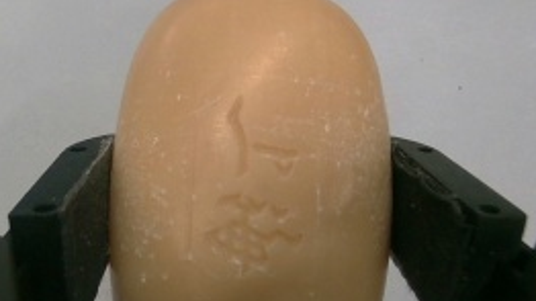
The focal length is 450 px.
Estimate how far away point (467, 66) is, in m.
0.19
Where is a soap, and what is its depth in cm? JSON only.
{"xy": [250, 175], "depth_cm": 7.6}
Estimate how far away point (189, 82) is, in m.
0.08
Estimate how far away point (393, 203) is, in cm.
9.4
